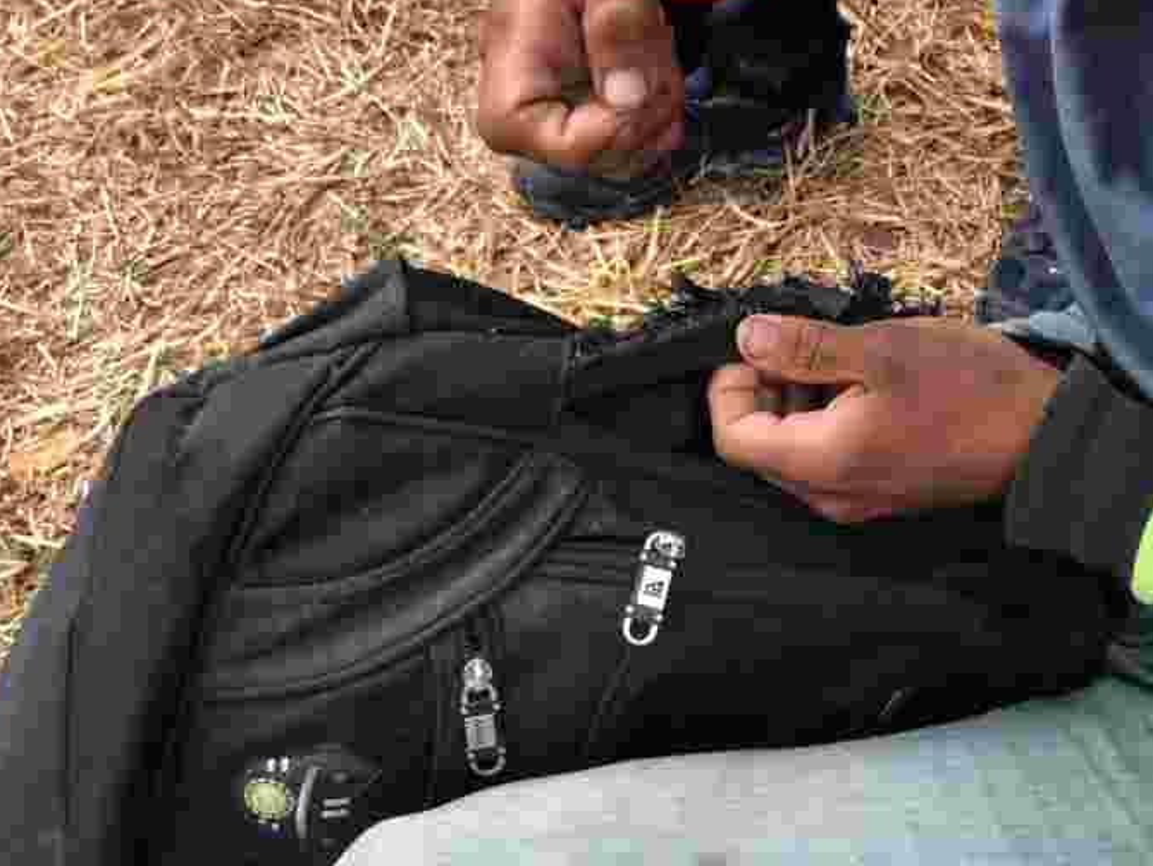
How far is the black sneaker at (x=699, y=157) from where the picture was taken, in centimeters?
135.6cm.
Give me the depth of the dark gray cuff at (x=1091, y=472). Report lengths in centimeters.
91.9cm.
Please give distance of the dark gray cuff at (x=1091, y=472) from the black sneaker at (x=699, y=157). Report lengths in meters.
0.494m.
